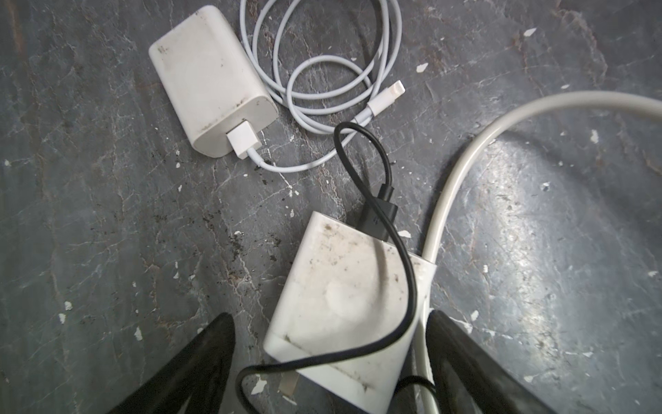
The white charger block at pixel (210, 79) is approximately 4.4 cm in width.
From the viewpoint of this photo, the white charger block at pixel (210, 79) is 11.6 cm away.
